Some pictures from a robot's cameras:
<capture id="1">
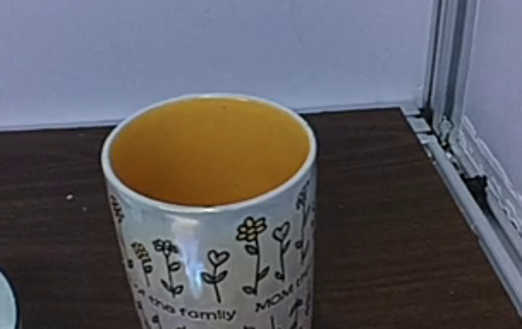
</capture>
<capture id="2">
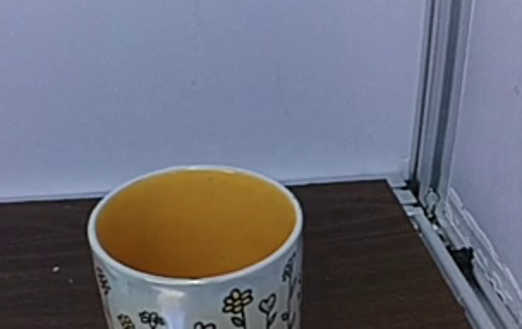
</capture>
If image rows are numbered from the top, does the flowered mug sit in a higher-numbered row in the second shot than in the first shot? yes
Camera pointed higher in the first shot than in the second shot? no
